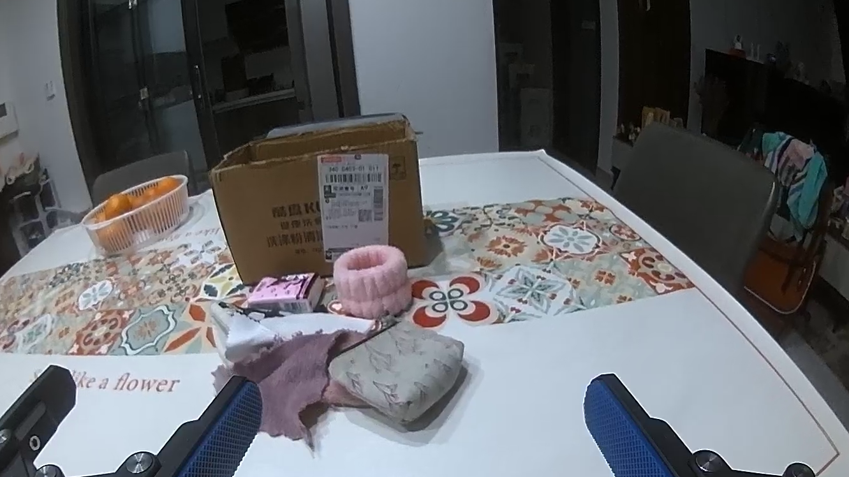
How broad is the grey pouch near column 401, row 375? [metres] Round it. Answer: I'd say 0.09 m.
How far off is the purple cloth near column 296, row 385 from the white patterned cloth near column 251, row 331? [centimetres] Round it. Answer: It's about 6 cm.
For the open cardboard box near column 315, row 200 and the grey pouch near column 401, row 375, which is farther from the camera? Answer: That would be the open cardboard box.
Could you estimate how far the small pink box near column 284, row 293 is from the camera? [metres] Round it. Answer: It's roughly 0.39 m from the lens.
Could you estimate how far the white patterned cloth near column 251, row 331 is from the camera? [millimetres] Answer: The camera is 309 mm from the white patterned cloth near column 251, row 331.
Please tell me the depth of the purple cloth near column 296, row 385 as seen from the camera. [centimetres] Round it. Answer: It's 29 cm away.
